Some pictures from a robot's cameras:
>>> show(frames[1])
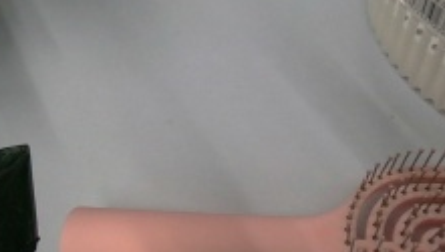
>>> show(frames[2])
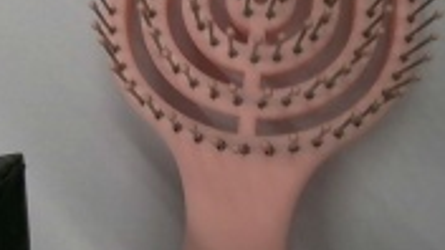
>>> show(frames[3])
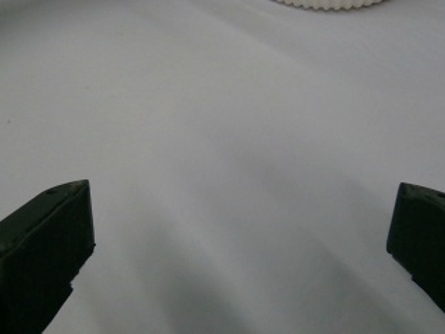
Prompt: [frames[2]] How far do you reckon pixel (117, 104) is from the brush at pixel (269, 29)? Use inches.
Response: 1.6 inches

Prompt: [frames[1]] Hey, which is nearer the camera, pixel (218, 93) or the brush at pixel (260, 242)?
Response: the brush at pixel (260, 242)

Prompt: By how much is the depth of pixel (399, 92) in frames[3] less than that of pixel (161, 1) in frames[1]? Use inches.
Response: 3.9 inches

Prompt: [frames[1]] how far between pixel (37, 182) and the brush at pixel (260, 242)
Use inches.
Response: 4.7 inches

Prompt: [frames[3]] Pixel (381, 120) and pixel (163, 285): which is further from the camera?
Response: pixel (381, 120)

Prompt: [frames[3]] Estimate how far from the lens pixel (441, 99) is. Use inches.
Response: 6.2 inches

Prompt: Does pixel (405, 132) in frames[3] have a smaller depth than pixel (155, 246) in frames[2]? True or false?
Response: false

